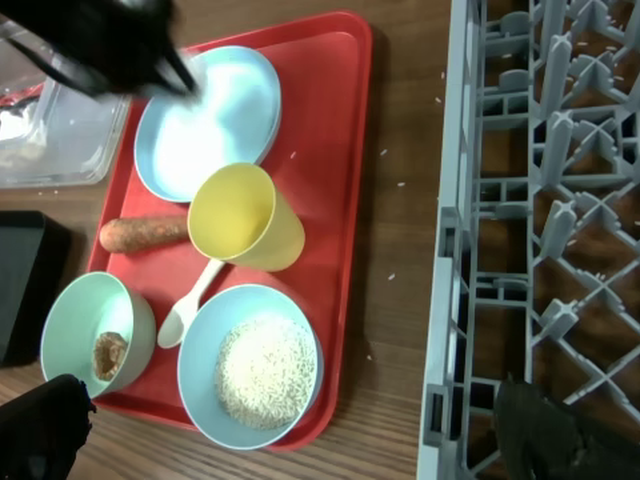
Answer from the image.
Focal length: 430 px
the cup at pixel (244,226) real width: 8 cm
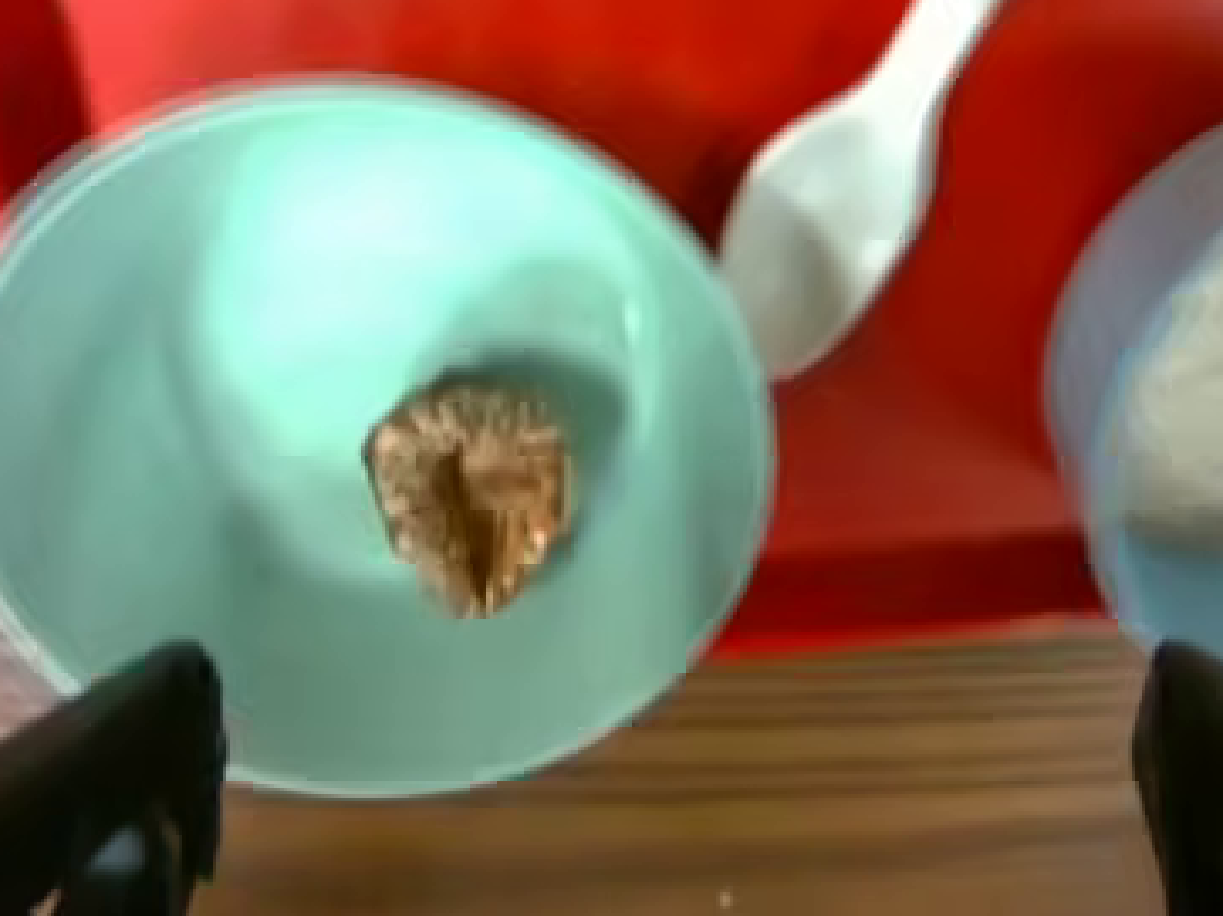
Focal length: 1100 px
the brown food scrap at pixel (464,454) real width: 4 cm
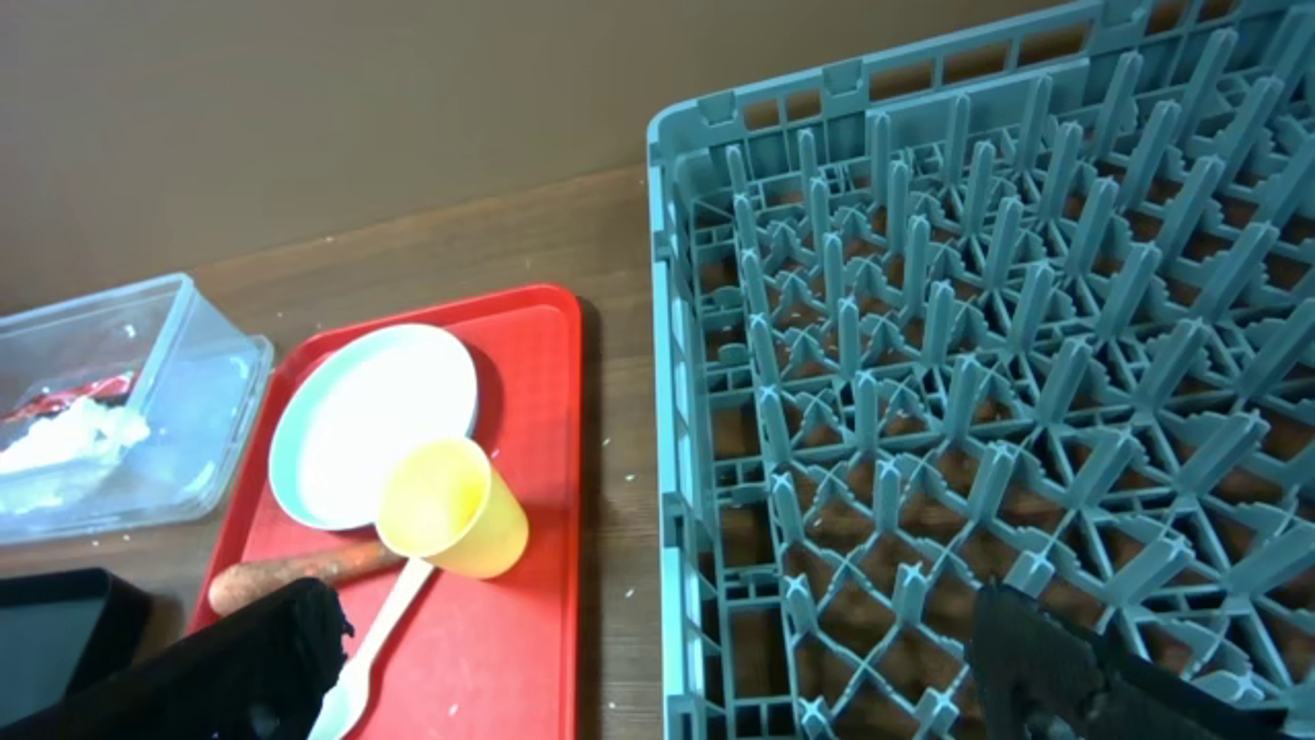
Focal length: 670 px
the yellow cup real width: 9 cm
